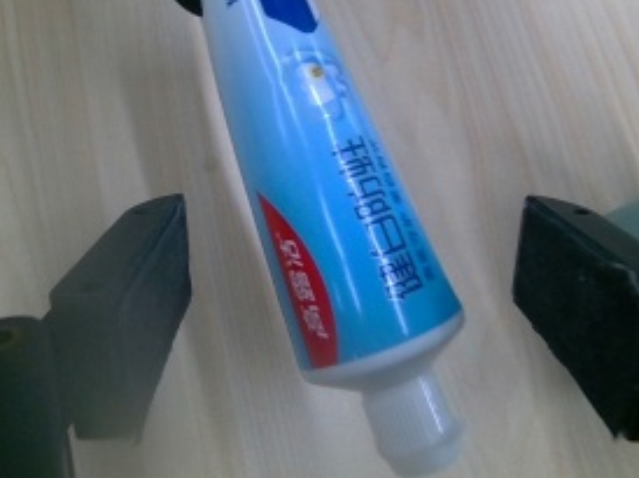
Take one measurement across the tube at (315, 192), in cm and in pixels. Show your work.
Real size ≈ 2.9 cm
Opposite edges: (253, 214), (392, 167)
Size in pixels = √((392 − 253)² + (214 − 167)²) = 147 px
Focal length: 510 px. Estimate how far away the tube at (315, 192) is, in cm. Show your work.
Distance = focal length × real size / size in pixels = 510 × 2.9 / 147 = 10.1 cm
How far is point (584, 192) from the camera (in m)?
0.23
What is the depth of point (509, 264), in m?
0.22
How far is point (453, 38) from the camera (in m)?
0.24
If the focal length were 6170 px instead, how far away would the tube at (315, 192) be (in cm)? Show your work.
Distance = focal length × real size / size in pixels = 6170 × 2.9 / 147 = 121.7 cm
